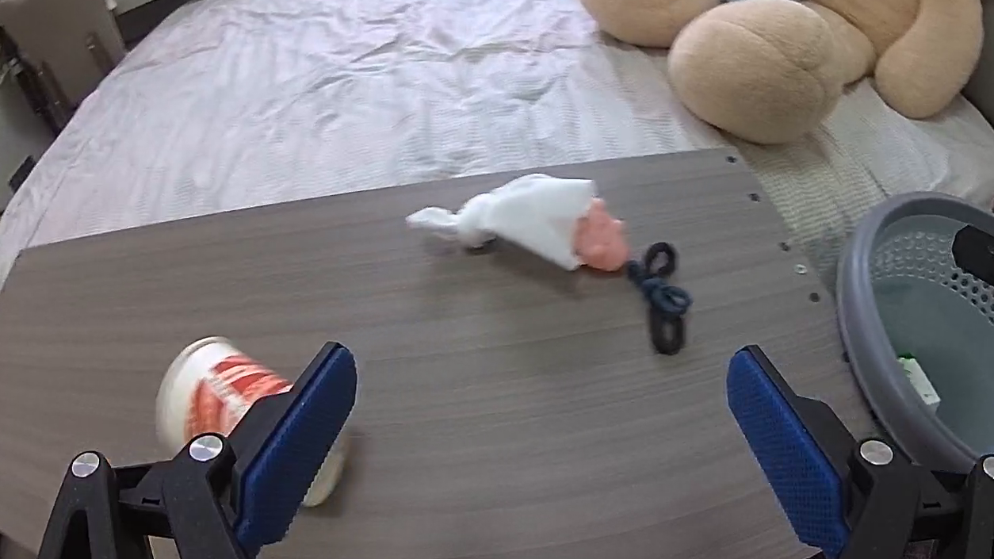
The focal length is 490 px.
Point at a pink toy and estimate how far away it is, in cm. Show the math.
Location: (602, 243)
Edges: (584, 266), (618, 219)
Span in the image = √((618 − 584)² + (266 − 219)²) = 58 px
Real span ≈ 3.5 cm
Distance = focal length × real span ÷ span in the image = 490 × 3.5 ÷ 58 = 29.6 cm
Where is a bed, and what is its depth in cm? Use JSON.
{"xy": [353, 81], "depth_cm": 68.1}
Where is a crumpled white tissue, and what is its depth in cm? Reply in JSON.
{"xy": [535, 216], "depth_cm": 27.7}
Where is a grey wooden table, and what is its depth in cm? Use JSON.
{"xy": [464, 438], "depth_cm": 23.0}
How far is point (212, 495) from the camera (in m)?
0.054
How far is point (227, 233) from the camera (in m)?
0.329
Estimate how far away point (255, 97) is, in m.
0.663
